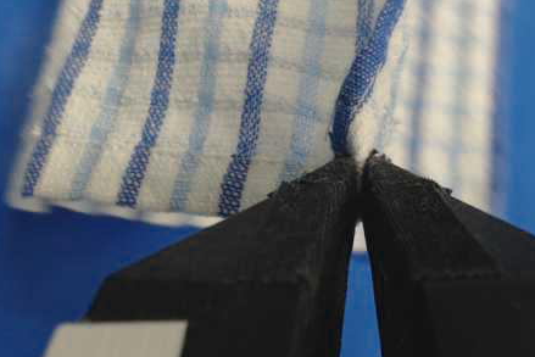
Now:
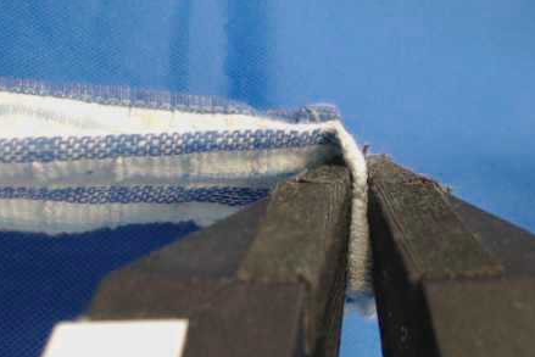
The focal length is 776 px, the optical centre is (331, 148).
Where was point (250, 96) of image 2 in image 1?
out of view
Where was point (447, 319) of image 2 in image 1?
on the gripper
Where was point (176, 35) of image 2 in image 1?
out of view
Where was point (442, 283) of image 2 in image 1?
on the gripper
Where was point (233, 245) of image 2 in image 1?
on the gripper
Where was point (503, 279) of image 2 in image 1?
on the gripper
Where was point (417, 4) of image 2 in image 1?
out of view
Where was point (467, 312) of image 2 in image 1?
on the gripper
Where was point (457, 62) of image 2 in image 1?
out of view
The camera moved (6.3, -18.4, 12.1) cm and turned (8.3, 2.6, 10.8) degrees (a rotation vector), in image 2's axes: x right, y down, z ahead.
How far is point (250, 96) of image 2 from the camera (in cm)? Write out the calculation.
In image 1: out of view, so can't triangulate
Estimated depth ≈ 26.1 cm
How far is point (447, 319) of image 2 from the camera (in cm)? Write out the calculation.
In image 1: it moves with the camera, so can't triangulate
Estimated depth ≈ 7.4 cm
